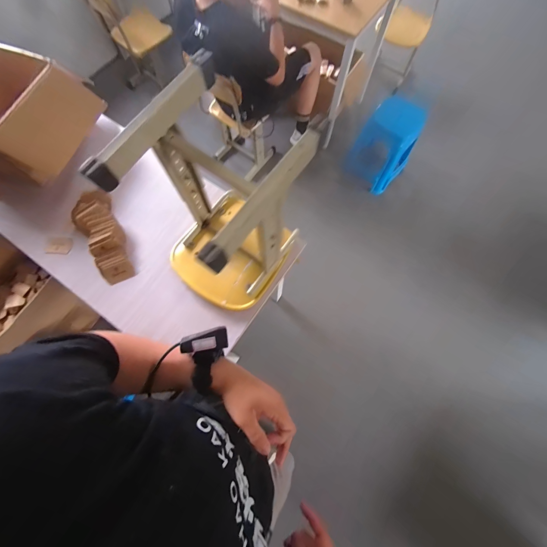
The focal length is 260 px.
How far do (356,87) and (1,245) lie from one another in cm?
249.8

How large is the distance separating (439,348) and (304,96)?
1908mm

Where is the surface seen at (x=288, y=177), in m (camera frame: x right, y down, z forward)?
(0.027, -0.177, 0.485)

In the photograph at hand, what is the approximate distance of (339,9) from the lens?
1.391 m

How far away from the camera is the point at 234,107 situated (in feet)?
4.440

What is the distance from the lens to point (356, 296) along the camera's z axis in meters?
2.236

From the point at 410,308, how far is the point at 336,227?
0.844 m

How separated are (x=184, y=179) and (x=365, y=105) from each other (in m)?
2.176

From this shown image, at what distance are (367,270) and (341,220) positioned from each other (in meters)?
0.459

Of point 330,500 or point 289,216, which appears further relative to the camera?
point 289,216

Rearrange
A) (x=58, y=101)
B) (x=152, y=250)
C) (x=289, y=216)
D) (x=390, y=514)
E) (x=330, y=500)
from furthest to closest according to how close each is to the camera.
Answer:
(x=289, y=216) → (x=330, y=500) → (x=390, y=514) → (x=58, y=101) → (x=152, y=250)

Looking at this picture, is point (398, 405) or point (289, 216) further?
point (289, 216)

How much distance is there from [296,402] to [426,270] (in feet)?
4.889

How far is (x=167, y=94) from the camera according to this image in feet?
1.751

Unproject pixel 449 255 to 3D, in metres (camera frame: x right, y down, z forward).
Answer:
(1.328, -0.135, 1.985)

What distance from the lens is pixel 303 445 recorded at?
2.024m

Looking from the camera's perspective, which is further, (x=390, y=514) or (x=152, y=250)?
(x=390, y=514)

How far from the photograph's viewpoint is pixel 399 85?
2.084 m

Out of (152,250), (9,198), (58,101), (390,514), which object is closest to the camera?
(152,250)

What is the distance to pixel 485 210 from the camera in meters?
1.918

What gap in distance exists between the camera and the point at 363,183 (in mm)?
1836

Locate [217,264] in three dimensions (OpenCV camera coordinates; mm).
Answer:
(-96, -15, 453)

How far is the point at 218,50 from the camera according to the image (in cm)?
118.6
